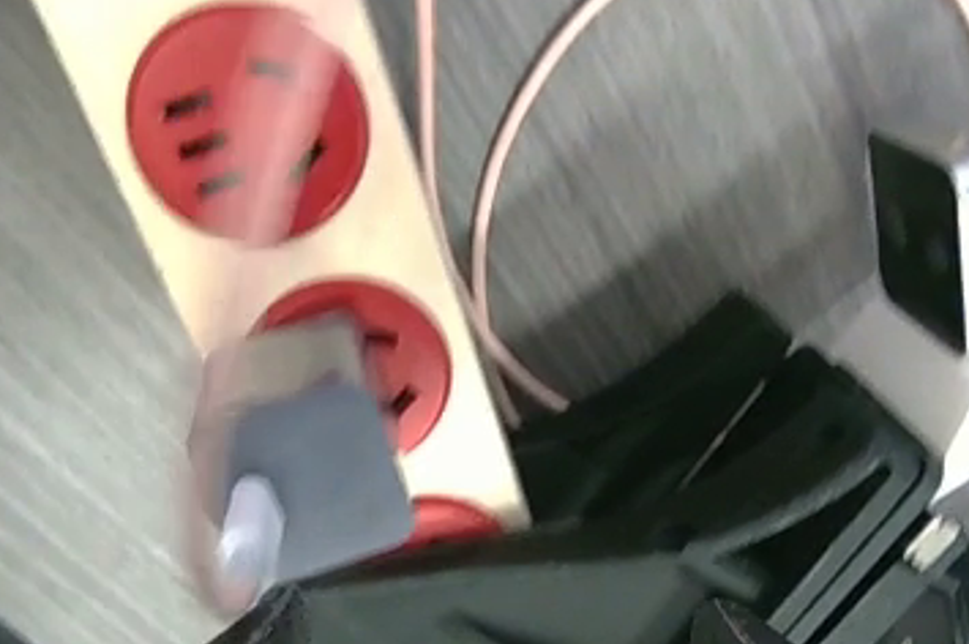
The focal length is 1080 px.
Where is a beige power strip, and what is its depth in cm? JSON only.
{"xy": [107, 1], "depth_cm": 14.6}
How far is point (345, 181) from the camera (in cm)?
16.7
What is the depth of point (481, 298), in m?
0.237
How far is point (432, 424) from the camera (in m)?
0.191
